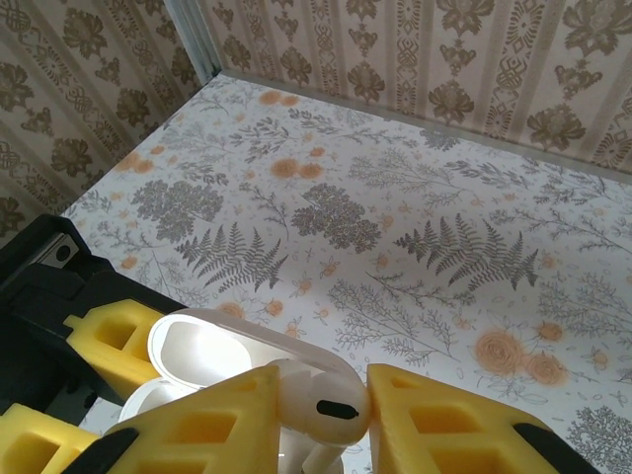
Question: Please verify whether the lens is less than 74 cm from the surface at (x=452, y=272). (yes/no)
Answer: yes

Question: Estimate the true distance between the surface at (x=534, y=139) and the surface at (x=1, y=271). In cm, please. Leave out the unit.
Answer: 59.0

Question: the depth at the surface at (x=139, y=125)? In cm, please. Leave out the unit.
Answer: 73.4

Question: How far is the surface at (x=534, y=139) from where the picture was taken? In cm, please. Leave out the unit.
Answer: 53.0

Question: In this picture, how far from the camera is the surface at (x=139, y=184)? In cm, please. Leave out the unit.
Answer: 60.5

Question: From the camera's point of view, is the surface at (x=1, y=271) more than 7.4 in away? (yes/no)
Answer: no

